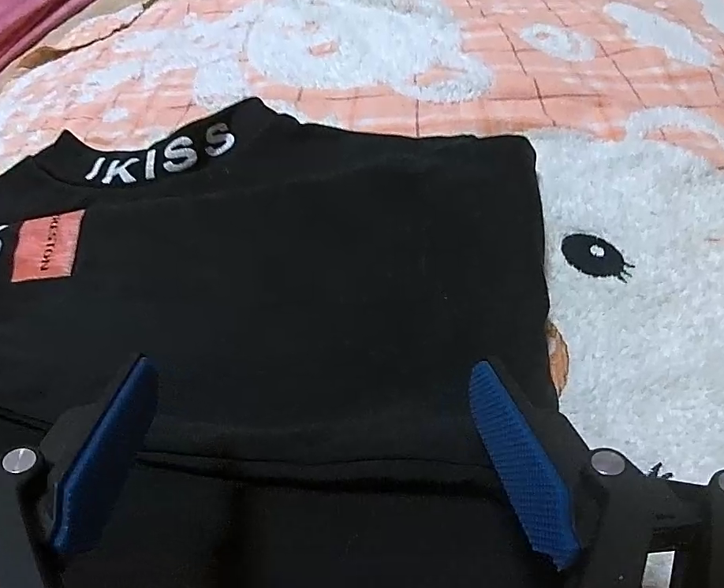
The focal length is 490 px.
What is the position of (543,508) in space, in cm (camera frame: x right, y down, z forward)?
(3.2, 3.8, 7.5)

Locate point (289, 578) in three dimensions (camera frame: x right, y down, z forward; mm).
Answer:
(-20, 89, 130)

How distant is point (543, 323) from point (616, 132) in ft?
0.51

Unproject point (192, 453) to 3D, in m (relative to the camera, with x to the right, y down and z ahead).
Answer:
(-0.057, 0.056, 0.153)

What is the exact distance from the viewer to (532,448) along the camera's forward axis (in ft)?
0.28

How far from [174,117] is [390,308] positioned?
224 mm

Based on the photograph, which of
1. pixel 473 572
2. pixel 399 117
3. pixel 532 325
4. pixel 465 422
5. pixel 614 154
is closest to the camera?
pixel 473 572

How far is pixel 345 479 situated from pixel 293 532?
2.4 centimetres

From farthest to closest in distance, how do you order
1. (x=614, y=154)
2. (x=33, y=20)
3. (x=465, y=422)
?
1. (x=33, y=20)
2. (x=614, y=154)
3. (x=465, y=422)

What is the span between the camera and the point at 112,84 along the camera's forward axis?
0.36 meters

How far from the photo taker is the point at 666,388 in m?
0.16

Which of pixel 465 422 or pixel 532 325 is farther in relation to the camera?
pixel 532 325

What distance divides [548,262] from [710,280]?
3.28 inches

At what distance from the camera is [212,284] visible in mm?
199

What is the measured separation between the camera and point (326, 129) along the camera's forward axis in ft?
0.82

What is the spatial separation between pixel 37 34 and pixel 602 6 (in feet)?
2.55

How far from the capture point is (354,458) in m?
0.15

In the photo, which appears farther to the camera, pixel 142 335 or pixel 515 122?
pixel 515 122

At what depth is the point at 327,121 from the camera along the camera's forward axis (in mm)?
283

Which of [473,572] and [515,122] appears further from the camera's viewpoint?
[515,122]

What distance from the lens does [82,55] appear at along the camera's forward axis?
427 millimetres

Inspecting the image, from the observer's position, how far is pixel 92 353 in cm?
18.1

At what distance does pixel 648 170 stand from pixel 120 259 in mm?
280
